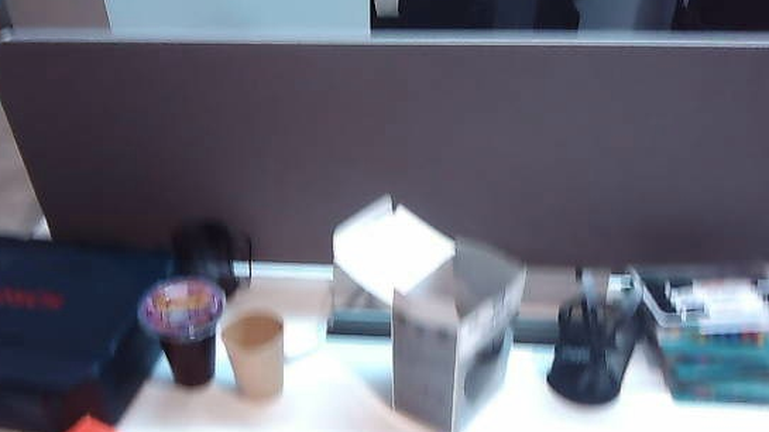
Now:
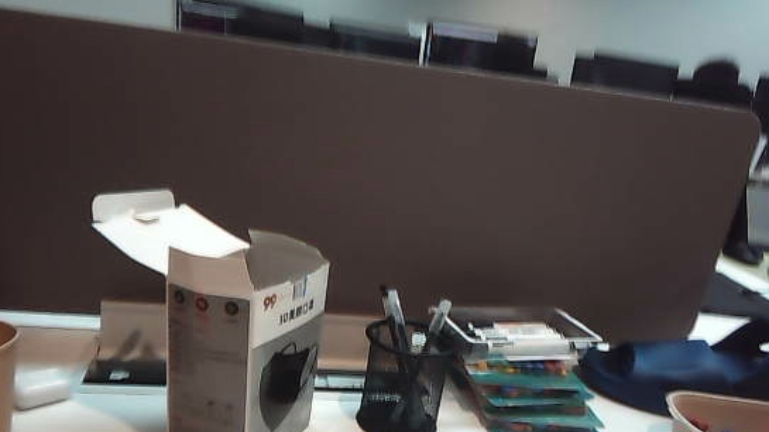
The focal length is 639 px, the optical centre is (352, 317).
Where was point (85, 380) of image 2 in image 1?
[328, 332]
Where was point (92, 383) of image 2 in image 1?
[333, 334]
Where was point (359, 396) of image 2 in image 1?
[551, 352]
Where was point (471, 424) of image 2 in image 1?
[657, 381]
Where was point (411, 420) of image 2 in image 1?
[596, 388]
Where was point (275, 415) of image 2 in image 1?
[476, 388]
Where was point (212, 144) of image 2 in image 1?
[421, 126]
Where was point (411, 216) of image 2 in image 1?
[614, 174]
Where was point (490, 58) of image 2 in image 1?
out of view
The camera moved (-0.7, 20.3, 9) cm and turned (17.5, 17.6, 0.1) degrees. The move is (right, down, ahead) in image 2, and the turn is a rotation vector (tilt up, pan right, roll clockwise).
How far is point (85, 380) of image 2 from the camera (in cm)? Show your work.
In image 1: (328, 332)
Lens distortion: small
Without the rotation = (328, 332) rotated by (-17.5, -17.6, -0.1) degrees = (113, 545)
Parallax in y = 545 − 380 = 165 px
Pixels from centre = 545 − 317 = 228 px
Depth = (focal length × move down − pixels from centre × move ahead) / parallax = (639 × 20.3 − 228 × 9) / 165 = (12971.7 − 2052) / 165 = 10919.7 / 165 = 66.2 cm
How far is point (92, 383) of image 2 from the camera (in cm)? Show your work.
In image 1: (333, 334)
Lens distortion: small
Without the rotation = (333, 334) rotated by (-17.5, -17.6, -0.1) degrees = (119, 547)
Parallax in y = 547 − 383 = 164 px
Pixels from centre = 547 − 317 = 230 px
Depth = (focal length × move down − pixels from centre × move ahead) / parallax = (639 × 20.3 − 230 × 9) / 164 = (12971.7 − 2070) / 164 = 10901.7 / 164 = 66.5 cm
